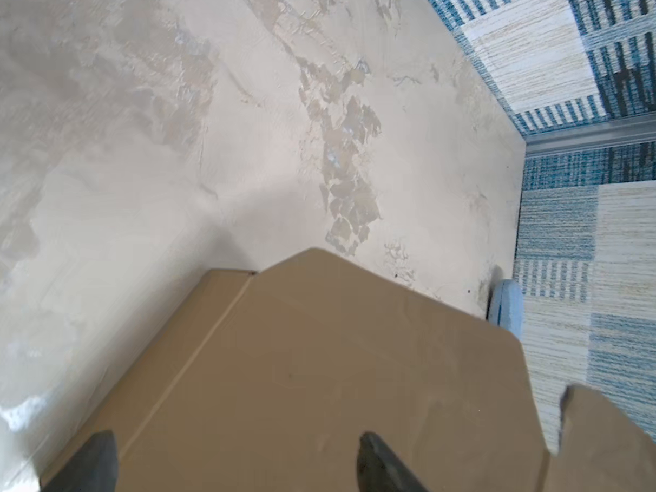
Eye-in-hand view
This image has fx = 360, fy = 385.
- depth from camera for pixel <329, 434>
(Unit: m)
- Approximately 0.164 m
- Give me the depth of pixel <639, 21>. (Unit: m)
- Approximately 0.580 m
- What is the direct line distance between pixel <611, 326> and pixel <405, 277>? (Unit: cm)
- Approximately 45.7 cm
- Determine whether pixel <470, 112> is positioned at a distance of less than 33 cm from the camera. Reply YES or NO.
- NO
